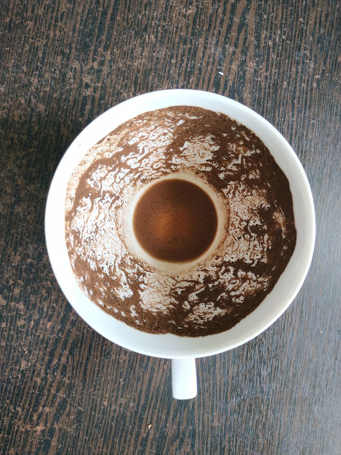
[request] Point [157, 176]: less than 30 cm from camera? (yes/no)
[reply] yes
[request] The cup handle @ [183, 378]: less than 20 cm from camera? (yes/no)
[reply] yes
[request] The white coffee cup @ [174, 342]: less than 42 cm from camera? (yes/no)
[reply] yes
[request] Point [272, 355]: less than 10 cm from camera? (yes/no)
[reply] no
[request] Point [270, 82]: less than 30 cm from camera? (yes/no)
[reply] yes
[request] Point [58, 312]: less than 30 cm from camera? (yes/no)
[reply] yes
